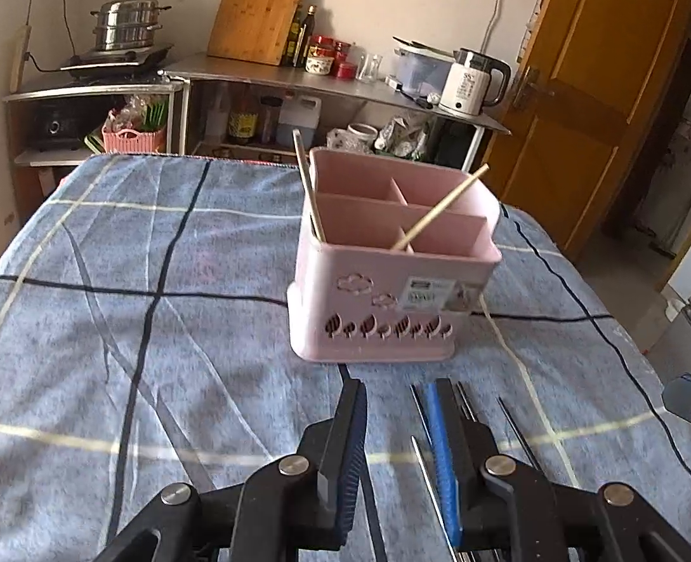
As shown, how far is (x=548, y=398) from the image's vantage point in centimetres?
31.4

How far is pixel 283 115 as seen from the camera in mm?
1443

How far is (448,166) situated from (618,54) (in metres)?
0.93

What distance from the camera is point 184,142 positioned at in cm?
116.2

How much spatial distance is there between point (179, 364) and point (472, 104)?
1.24 meters

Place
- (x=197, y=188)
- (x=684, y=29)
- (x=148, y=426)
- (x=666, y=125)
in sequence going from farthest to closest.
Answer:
(x=666, y=125), (x=684, y=29), (x=197, y=188), (x=148, y=426)

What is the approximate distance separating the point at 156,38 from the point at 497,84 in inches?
53.78

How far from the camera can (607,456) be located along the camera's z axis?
0.875 ft

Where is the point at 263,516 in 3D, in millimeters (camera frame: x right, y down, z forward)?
(-17, 44, 63)

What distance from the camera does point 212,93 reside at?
1.32 meters

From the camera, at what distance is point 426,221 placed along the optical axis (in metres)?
0.28

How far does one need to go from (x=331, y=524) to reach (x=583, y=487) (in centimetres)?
28.7

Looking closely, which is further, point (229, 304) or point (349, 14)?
point (349, 14)

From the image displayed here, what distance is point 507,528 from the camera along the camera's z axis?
6.1 cm

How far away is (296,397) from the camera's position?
0.903ft

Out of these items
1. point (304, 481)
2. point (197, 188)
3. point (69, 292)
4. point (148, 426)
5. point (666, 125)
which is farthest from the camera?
point (666, 125)

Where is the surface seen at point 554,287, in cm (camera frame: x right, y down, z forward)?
(28.1, 0.8, 47.2)

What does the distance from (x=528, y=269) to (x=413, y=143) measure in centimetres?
121.7

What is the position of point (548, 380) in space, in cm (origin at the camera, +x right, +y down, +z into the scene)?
(19.3, 9.7, 33.1)

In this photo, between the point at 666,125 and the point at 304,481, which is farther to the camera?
the point at 666,125

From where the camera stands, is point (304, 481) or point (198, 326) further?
point (198, 326)

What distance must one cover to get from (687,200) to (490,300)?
3979mm

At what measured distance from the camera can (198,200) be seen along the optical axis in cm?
46.3
